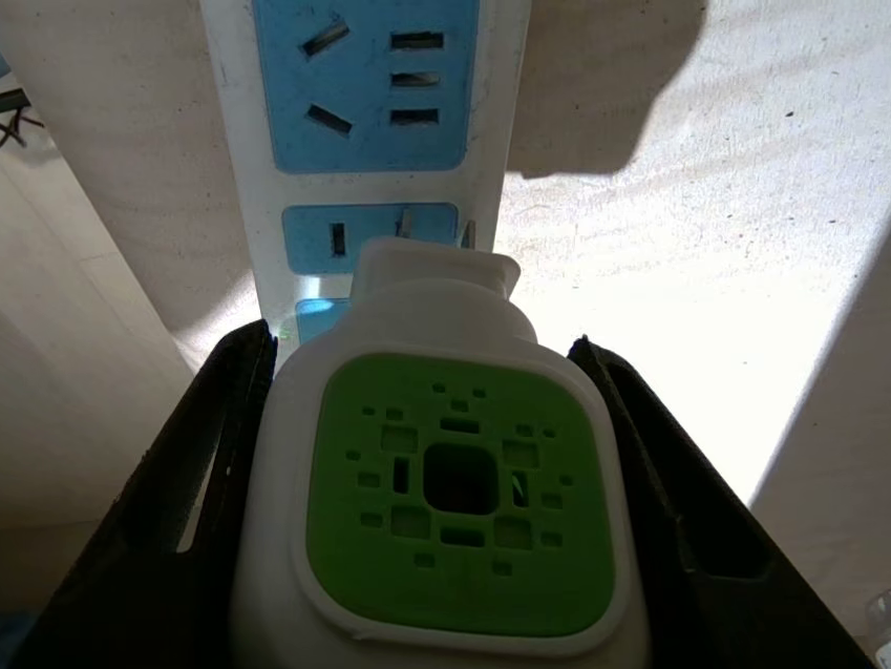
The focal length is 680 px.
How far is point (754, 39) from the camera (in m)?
0.143
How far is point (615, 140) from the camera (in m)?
0.161
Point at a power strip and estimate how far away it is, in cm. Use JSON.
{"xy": [372, 105], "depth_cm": 12.5}
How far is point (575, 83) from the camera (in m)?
0.151
